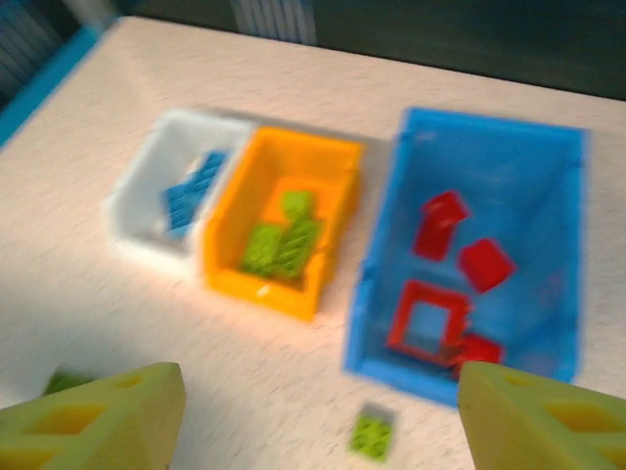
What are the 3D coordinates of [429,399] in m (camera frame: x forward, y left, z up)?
(0.312, -0.095, -0.132)

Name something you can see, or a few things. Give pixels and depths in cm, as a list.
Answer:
- blue bin (489,132): 33.8 cm

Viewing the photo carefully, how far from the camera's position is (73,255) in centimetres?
47.2

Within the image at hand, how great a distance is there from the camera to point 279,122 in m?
0.52

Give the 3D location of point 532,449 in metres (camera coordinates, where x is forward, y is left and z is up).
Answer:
(0.064, -0.037, -0.035)

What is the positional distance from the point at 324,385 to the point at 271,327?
0.08m

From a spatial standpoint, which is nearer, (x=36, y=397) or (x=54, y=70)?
(x=36, y=397)

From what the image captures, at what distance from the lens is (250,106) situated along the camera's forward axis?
1.791ft

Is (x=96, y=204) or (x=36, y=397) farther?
(x=96, y=204)

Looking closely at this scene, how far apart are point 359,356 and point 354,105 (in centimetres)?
34.8

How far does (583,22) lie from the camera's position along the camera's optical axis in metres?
0.41

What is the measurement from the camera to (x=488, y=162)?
0.37 metres

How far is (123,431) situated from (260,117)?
50.9 cm

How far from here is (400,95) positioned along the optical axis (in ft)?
1.69

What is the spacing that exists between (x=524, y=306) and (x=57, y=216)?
1.833ft

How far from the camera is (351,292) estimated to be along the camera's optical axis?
1.317 ft

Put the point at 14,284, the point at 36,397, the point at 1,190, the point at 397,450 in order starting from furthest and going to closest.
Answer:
the point at 1,190 → the point at 14,284 → the point at 36,397 → the point at 397,450

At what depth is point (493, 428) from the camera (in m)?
0.08
